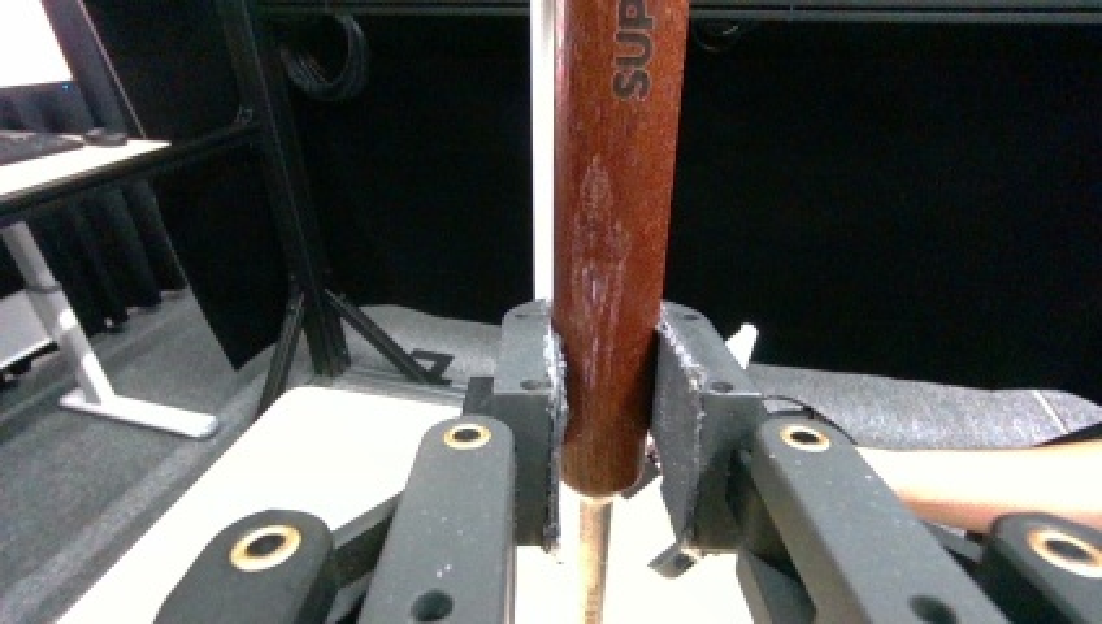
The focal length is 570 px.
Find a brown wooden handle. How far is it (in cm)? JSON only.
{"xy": [622, 35], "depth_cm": 7.7}
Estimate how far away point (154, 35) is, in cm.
118.8
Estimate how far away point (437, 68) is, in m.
1.31
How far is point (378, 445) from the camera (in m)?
0.57
